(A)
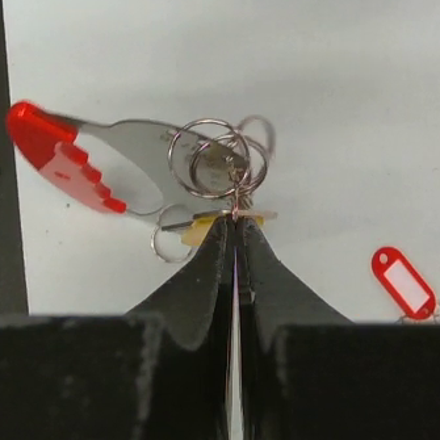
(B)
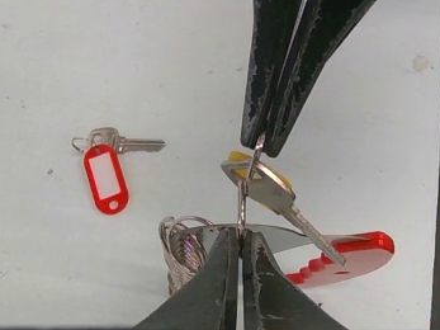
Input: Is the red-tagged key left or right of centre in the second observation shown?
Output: left
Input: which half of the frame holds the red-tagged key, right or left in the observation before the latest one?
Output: right
